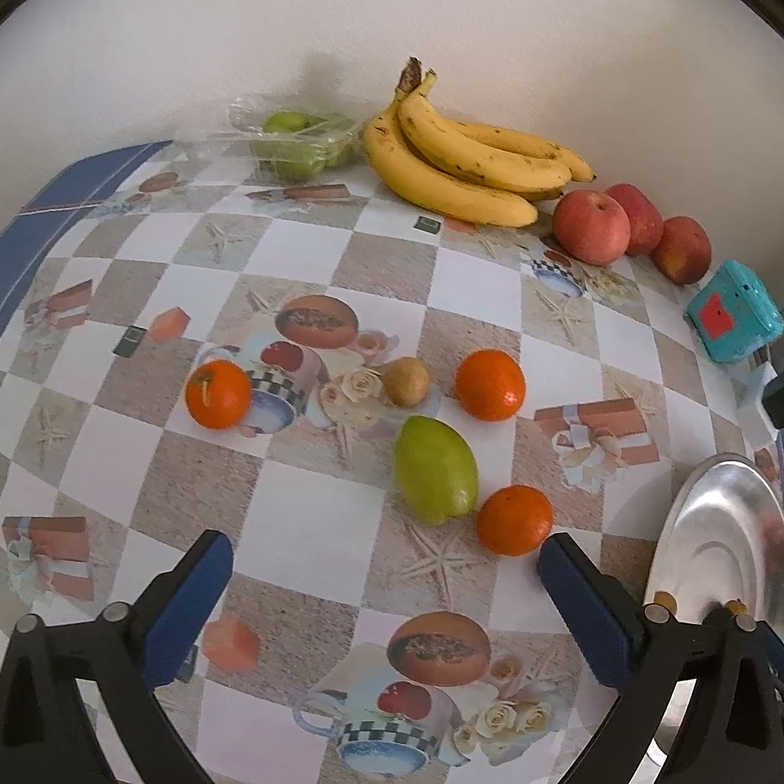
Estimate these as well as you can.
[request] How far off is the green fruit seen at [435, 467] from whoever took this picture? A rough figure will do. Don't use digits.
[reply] Six inches.
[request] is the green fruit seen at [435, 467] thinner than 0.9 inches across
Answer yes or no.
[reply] No.
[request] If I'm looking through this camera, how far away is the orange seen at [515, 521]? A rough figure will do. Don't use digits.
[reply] Six inches.
